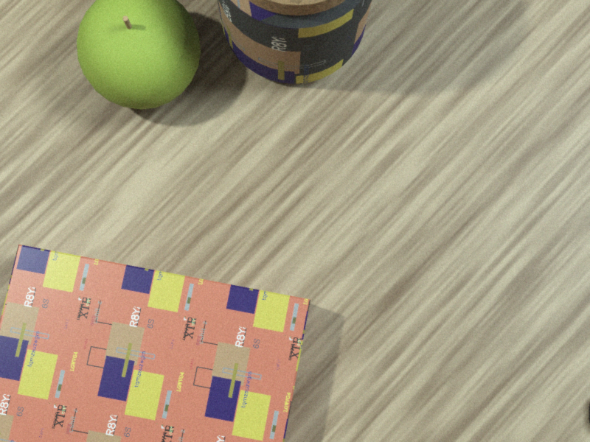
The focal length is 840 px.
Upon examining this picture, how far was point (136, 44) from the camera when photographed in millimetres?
399

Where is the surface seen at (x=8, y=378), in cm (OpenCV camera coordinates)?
(-13.7, 7.5, 40.3)

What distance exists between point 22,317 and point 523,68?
291 millimetres

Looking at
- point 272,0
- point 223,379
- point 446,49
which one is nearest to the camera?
point 272,0

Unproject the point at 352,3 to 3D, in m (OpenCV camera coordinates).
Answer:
(0.026, -0.096, 0.373)

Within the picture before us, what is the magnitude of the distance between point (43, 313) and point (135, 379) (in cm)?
5.5

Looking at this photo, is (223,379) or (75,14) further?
(75,14)

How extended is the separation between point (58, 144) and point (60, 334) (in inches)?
4.11

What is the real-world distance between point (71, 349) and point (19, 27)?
0.590 ft

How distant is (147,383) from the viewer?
0.40 meters

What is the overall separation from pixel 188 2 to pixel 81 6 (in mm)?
58

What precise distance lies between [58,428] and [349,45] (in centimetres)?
23.4

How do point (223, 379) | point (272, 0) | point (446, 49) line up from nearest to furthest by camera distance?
point (272, 0)
point (223, 379)
point (446, 49)

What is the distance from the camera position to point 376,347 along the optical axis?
0.43 meters

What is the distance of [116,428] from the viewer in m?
0.40

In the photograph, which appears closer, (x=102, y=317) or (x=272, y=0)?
(x=272, y=0)

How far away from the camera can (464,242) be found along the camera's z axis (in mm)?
443

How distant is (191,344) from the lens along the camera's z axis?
0.41m

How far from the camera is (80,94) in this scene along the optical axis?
0.45 meters

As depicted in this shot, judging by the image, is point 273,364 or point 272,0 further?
point 273,364

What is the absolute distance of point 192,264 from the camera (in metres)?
0.44

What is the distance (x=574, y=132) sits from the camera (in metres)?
0.45

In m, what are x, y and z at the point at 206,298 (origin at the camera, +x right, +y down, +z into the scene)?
(-0.043, 0.038, 0.410)
